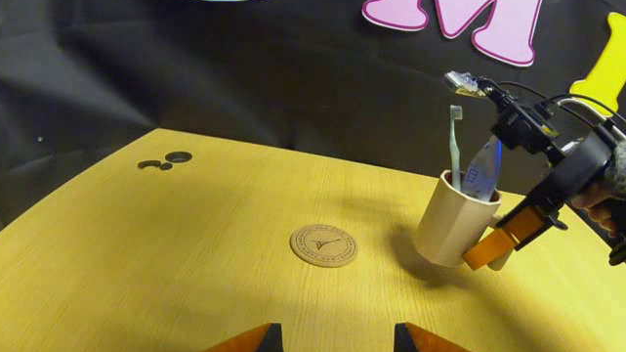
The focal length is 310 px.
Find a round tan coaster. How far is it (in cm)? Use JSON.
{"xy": [324, 245], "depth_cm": 41.0}
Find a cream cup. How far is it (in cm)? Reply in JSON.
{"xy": [452, 221], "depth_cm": 34.0}
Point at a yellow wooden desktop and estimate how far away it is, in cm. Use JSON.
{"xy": [130, 270], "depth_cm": 28.2}
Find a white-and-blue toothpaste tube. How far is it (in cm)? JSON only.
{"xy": [482, 170], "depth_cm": 33.1}
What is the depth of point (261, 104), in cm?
61.6
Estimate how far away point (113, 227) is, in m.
0.335
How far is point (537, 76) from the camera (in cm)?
53.3
